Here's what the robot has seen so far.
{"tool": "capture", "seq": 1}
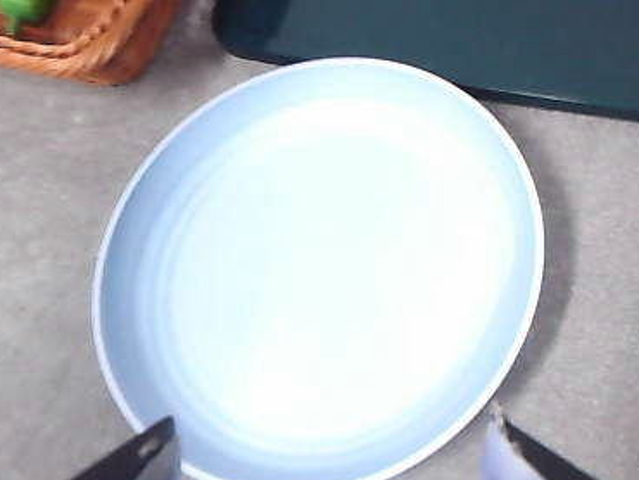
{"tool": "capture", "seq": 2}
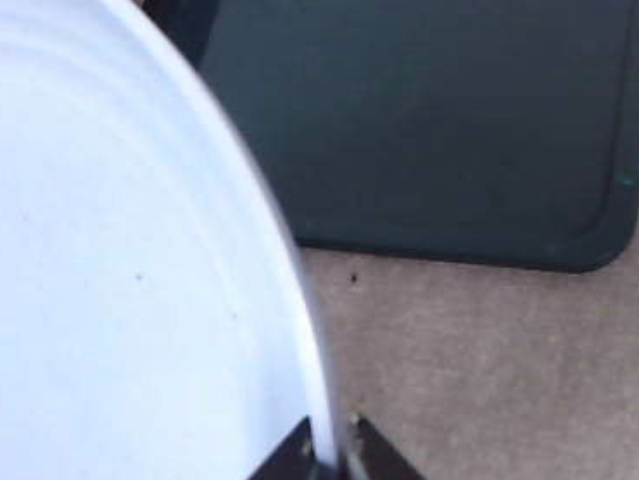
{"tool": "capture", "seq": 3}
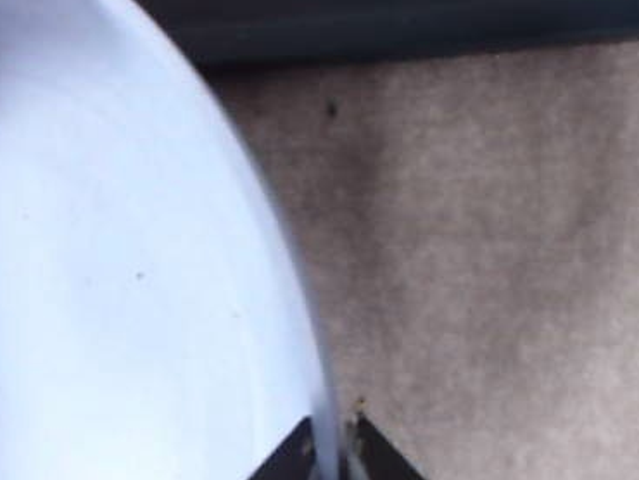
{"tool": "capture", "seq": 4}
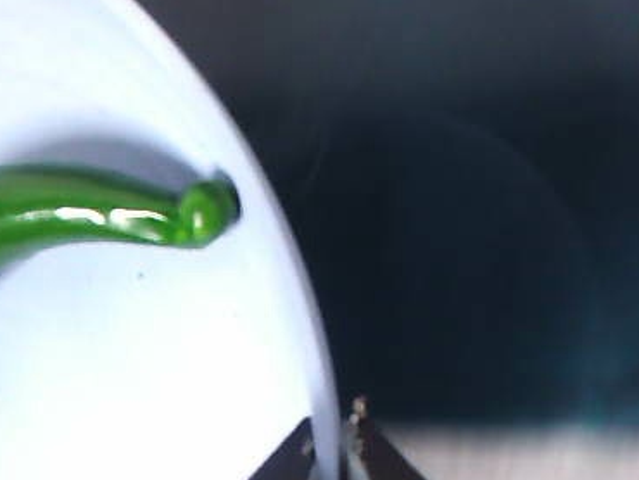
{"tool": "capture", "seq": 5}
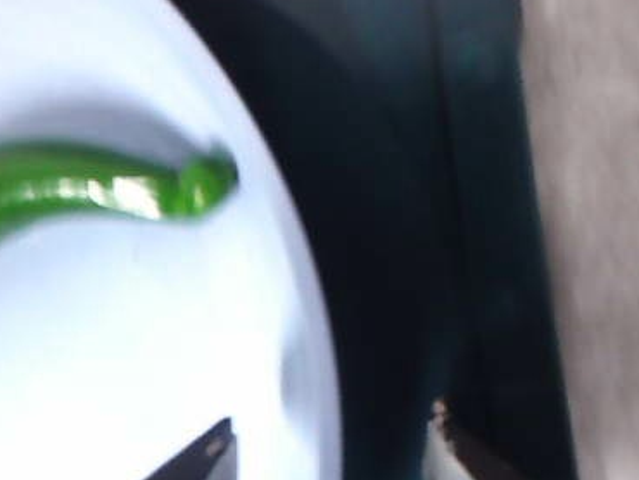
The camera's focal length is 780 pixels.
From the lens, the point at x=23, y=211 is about 6.0 inches away.
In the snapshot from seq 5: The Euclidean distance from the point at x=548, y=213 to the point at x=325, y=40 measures 2.0 inches.
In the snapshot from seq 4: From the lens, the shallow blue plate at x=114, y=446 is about 6.5 inches away.
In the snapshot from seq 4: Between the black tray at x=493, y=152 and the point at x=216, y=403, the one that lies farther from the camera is the black tray at x=493, y=152.
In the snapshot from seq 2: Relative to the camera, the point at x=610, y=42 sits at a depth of 13.8 inches.
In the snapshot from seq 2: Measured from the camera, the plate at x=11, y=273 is 6.9 inches away.
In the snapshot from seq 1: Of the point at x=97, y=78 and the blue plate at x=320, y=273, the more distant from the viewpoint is the point at x=97, y=78.
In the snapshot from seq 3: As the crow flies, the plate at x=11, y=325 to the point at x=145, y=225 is 1.8 inches.
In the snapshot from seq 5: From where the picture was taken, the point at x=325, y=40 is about 5.7 inches away.
